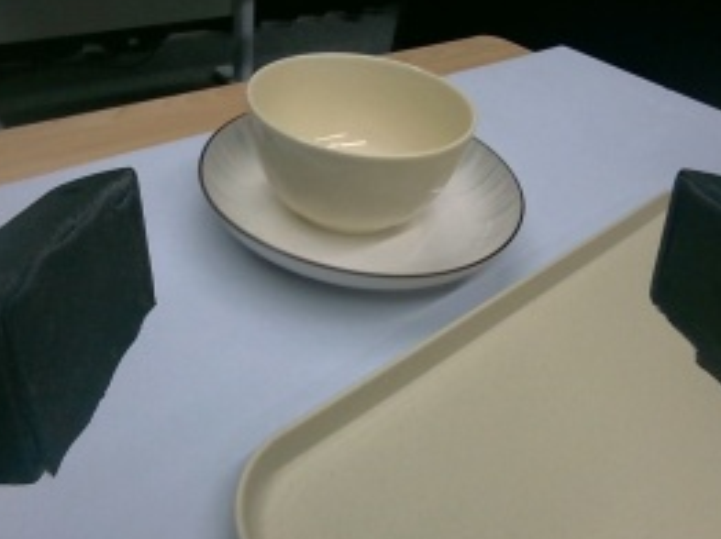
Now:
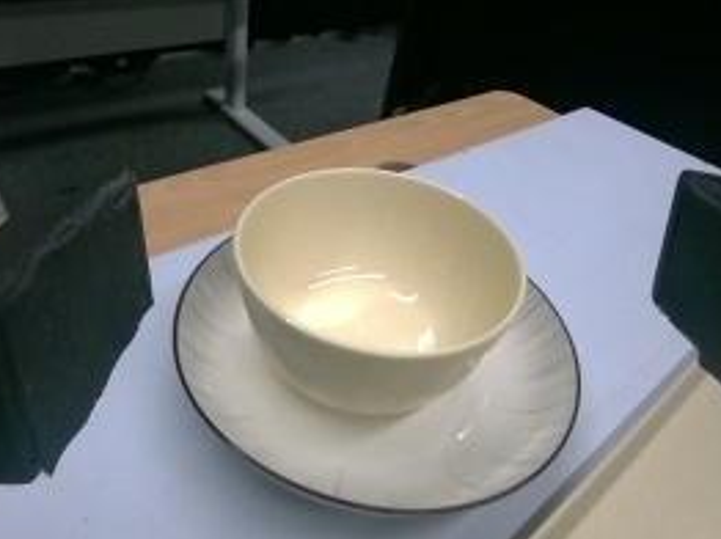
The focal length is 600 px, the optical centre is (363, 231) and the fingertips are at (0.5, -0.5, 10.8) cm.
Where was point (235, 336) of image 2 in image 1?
[250, 187]
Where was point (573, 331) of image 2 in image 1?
[522, 184]
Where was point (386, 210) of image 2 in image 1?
[370, 86]
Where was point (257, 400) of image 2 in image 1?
[269, 227]
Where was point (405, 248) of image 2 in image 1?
[387, 117]
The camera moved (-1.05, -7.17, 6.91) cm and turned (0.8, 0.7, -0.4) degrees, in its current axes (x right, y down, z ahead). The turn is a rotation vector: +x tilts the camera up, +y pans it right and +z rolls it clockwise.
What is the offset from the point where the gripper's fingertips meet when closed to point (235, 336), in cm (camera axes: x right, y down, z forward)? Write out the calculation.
In image 1: (250, 187)
Lens distortion: small
Corrected for the turn = (250, 187) rotated by (-0.8, -0.7, 0.4) degrees = (243, 195)
Parallax in y = 195 - 336 = -141 px
Pixels from centre = 195 - 231 = -36 px
Depth = (focal length * move down - pixels from centre * move ahead) / parallax = (600 * (-7.17) - (-36) * 6.91) / (-141) = (-4302 - (-248.76)) / (-141) = -4053.24 / (-141) = 28.7 cm
Right of the camera = (x - centre x) * depth / focal length = (235 - 363) * 28.7 / 600 = -6.1 cm
Down from the camera = (y - centre y) * depth / focal length = (336 - 231) * 28.7 / 600 = 5.0 cm
Offset = (right, down, depth) - fingertips = (-6.1, 5.0, 28.7) - (0.5, -0.5, 10.8) = (-6.6, 5.5, 17.9) cm
If I closed now, would that point be between the fingertips? no
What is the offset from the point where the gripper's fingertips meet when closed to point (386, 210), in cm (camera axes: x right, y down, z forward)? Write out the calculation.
In image 1: (370, 86)
Lens distortion: small
Corrected for the turn = (370, 86) rotated by (-0.8, -0.7, 0.4) degrees = (364, 95)
Parallax in y = 95 - 210 = -115 px
Pixels from centre = 95 - 231 = -136 px
Depth = (focal length * move down - pixels from centre * move ahead) / parallax = (600 * (-7.17) - (-136) * 6.91) / (-115) = (-4302 - (-939.76)) / (-115) = -3362.24 / (-115) = 29.2 cm
Right of the camera = (x - centre x) * depth / focal length = (386 - 363) * 29.2 / 600 = 1.1 cm
Down from the camera = (y - centre y) * depth / focal length = (210 - 231) * 29.2 / 600 = -1.0 cm
Offset = (right, down, depth) - fingertips = (1.1, -1.0, 29.2) - (0.5, -0.5, 10.8) = (0.6, -0.5, 18.4) cm
If I closed now, would that point be between the fingertips? no
